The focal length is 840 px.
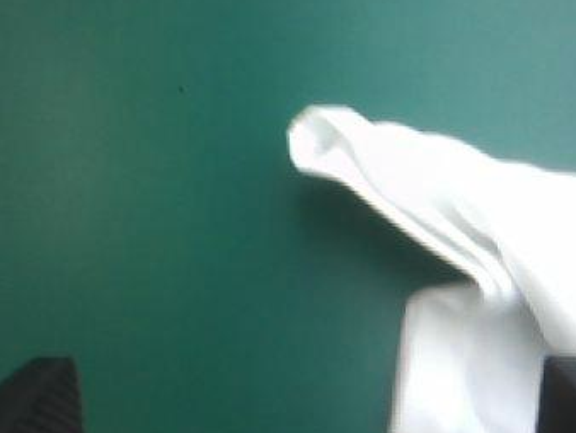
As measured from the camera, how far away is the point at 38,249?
1.059 ft

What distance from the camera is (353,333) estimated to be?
29.1cm

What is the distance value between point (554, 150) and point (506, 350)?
7.6cm

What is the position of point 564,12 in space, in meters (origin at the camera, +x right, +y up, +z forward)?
(0.105, 0.078, 0.318)

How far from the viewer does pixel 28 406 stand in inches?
3.96

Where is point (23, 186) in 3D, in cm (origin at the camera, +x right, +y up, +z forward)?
(-10.3, 1.2, 33.2)

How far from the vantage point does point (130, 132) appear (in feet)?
1.091

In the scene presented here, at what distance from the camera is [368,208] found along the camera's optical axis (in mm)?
306

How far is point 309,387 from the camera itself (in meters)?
0.289

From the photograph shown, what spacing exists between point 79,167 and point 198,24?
0.075m

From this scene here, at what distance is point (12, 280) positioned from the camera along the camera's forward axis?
319 mm

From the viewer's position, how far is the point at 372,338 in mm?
290

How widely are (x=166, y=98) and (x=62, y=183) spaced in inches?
2.06

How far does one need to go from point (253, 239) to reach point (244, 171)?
0.090 feet

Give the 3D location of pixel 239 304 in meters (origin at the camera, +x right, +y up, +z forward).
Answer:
(-0.017, -0.031, 0.302)

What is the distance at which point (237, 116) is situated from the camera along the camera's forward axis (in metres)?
0.325

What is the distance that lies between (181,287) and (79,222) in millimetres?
50

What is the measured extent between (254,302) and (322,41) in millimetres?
107
